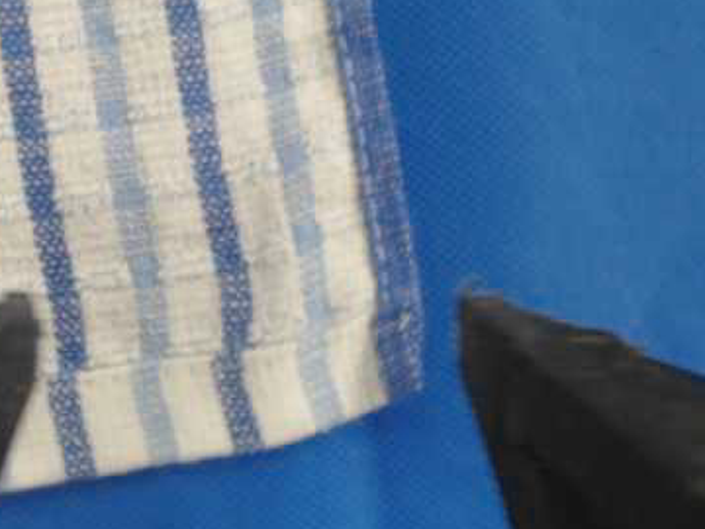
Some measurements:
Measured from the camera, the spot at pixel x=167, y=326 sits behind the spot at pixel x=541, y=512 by 6cm.
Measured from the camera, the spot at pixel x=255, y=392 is 20cm away.
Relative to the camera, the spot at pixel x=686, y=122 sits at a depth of 21cm.
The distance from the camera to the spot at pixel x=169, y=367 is 20cm.
